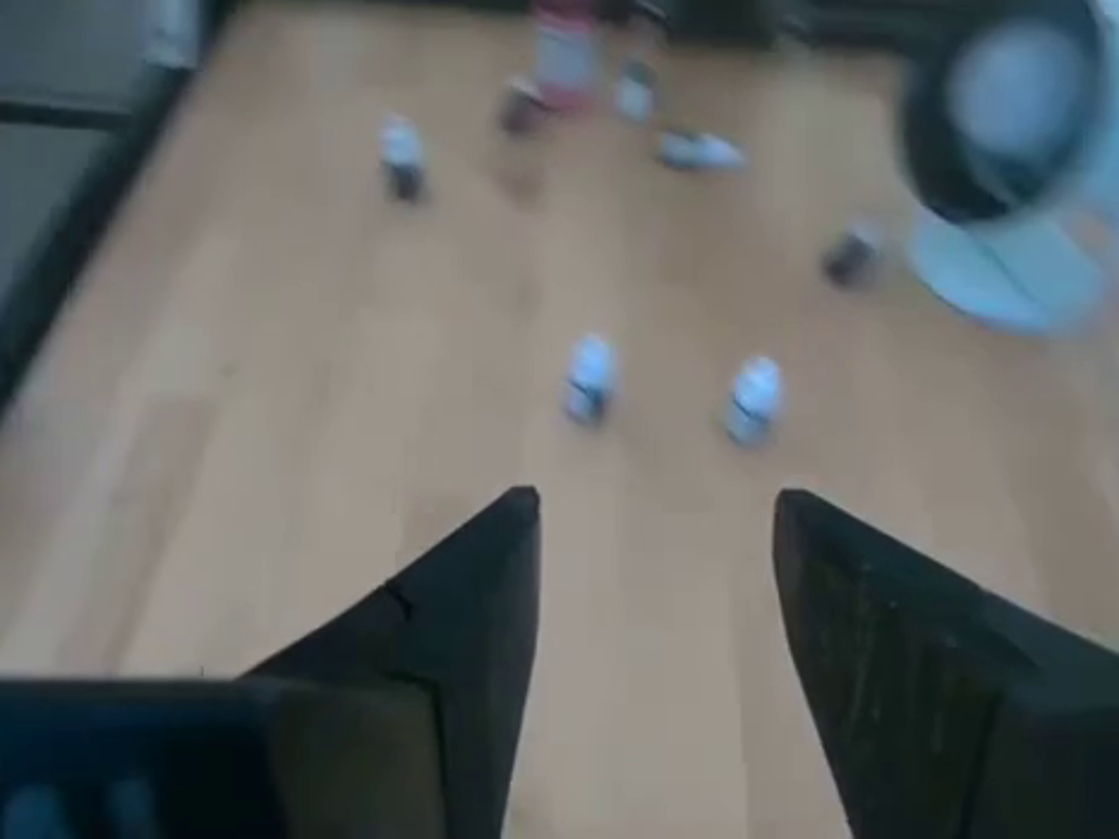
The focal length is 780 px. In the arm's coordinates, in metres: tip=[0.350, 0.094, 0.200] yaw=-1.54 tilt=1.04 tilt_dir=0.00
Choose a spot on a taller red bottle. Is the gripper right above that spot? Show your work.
Taller red bottle: at (569, 58)
Spot straight below the gripper: (577, 834)
Gap right in the picture ≈ -0.015 m
Gap up in the picture ≈ 0.423 m
Picture right, in the arm's axes = (cos(yaw), sin(yaw)) = (cos(-1.54), sin(-1.54)) = (0.031, -1.000)
Picture up, in the arm's axes = (-sin(yaw), cos(yaw)) = (1.000, 0.031)
Move = gap right · picture right + gap up · picture up = -0.015 · (0.031, -1.000) + 0.423 · (1.000, 0.031) = (0.423, 0.028) m
New position = tip + move = (0.350, 0.094) + (0.423, 0.028) = (0.773, 0.122) m
Length of the move = √(0.423² + 0.028²) = 0.424 m
Lined up (within 0.02 m)? 0.424 ≥ 0.02, so no
